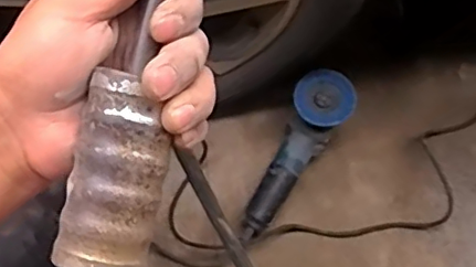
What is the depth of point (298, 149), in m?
0.996
